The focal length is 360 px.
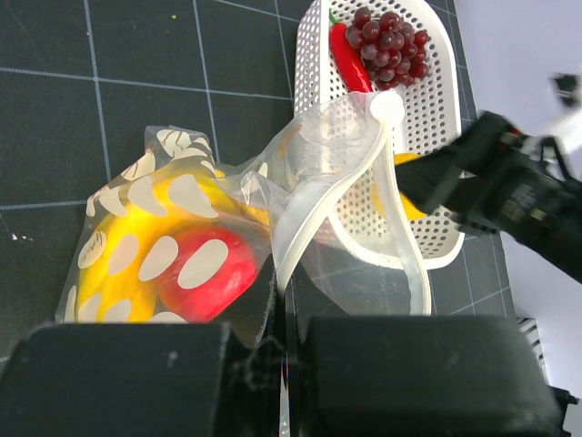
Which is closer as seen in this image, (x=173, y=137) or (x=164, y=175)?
(x=164, y=175)

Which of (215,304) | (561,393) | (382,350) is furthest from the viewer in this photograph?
(561,393)

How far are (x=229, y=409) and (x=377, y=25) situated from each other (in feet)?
1.533

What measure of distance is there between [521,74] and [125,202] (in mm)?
744

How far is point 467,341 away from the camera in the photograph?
33mm

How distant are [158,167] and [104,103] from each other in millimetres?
88

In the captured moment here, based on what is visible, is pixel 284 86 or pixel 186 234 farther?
pixel 284 86

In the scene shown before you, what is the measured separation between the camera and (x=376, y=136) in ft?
0.552

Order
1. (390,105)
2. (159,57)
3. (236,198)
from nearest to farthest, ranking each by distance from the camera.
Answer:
(390,105) → (236,198) → (159,57)

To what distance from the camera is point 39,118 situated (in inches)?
11.04

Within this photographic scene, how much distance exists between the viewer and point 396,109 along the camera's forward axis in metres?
0.171

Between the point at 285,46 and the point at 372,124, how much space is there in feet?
1.037

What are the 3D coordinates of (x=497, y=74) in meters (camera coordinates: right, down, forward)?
(0.411, -0.292, 0.705)

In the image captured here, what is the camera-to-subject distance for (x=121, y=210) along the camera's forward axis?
0.260 m

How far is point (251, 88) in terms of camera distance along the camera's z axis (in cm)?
40.0

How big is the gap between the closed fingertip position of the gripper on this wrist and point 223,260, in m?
0.121

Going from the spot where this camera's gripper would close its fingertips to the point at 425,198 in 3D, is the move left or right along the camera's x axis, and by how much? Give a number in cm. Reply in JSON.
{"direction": "right", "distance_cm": 12.5}

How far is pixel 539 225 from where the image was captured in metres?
0.268

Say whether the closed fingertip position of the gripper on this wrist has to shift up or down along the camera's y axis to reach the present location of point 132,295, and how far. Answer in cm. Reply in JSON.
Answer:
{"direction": "down", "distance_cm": 3.3}

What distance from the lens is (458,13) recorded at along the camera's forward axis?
719 mm

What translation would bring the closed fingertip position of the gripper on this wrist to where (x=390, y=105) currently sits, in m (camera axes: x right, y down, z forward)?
(0.051, -0.074, 0.022)

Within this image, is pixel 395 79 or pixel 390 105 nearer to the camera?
pixel 390 105

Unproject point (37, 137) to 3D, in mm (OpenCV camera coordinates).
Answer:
(-200, -66, 278)

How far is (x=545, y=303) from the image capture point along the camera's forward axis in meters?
0.698

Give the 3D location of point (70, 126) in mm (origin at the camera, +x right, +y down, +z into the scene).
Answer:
(-183, -78, 292)

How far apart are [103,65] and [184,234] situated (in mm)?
179

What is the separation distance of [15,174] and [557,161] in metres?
0.419
